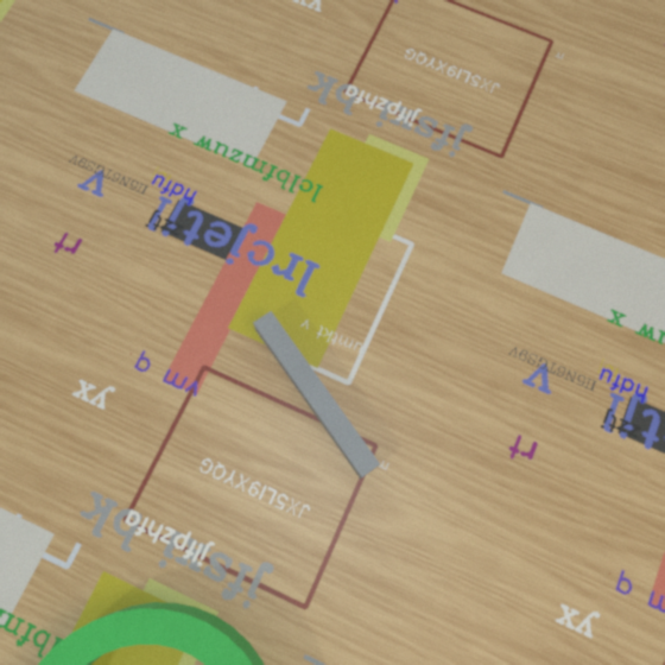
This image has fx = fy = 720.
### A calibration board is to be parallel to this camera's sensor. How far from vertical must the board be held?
~75°.

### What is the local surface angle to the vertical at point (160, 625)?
~90°.

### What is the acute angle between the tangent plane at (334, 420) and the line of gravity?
~90°.

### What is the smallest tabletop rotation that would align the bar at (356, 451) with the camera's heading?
~40°.

